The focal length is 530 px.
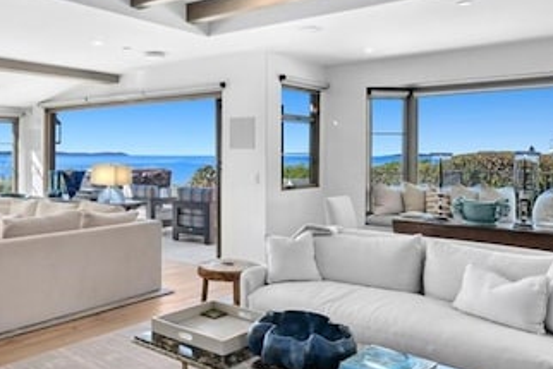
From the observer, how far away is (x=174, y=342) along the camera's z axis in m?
2.49

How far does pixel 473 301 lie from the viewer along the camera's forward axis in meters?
3.10

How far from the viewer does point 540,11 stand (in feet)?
14.9

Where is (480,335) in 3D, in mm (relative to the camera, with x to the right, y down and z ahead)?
(957, 723, 2793)

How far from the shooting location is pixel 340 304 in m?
3.27

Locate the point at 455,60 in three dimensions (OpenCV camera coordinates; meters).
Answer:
(1.97, -1.41, 6.25)

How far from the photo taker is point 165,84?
267 inches

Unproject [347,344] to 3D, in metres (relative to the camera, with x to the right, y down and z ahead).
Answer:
(0.27, 0.65, 2.28)

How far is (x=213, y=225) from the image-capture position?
26.4ft

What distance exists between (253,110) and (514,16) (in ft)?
8.70

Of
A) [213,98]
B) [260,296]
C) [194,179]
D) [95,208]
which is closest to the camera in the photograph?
[260,296]

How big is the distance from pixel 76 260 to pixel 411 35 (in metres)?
3.76

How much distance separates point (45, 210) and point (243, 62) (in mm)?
2902

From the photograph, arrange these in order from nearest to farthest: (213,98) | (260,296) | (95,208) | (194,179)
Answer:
(260,296)
(95,208)
(213,98)
(194,179)

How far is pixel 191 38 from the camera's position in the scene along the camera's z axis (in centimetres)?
515

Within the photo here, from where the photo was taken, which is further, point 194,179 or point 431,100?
point 194,179

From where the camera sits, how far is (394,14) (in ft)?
14.7

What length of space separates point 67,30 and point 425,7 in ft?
10.3

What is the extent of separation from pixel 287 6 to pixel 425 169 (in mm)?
3368

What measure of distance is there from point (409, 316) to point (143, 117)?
394 inches

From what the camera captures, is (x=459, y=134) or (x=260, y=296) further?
(x=459, y=134)

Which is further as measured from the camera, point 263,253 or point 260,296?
point 263,253

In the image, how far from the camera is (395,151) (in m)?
7.08
